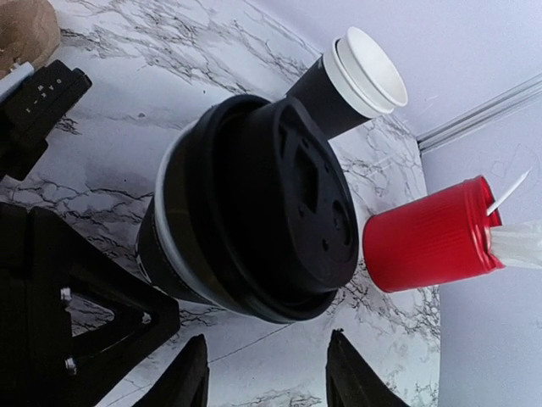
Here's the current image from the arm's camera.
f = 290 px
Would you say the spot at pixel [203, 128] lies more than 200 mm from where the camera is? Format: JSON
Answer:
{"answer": false}
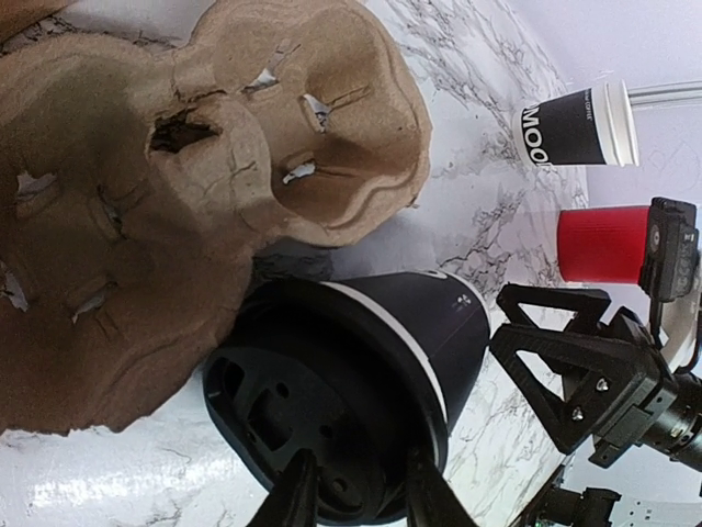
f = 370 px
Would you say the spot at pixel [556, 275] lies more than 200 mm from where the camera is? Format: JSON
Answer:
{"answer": true}
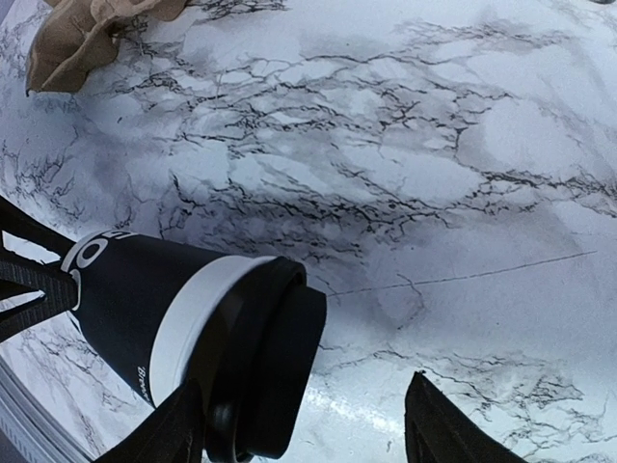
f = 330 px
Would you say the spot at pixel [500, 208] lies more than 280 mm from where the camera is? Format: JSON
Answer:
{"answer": false}
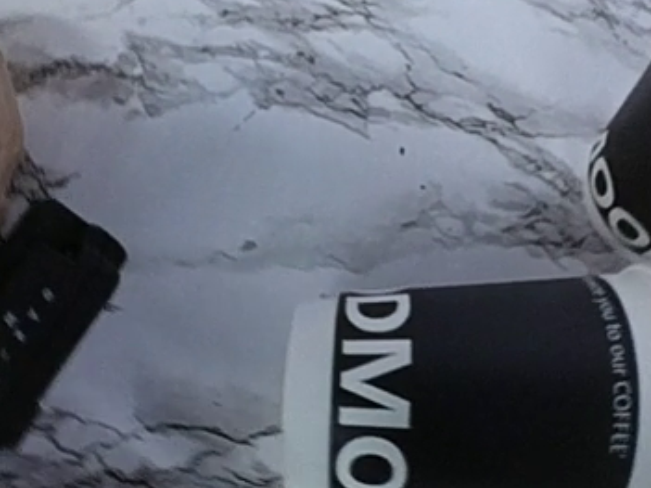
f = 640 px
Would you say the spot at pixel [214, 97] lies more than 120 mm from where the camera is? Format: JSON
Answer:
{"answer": true}
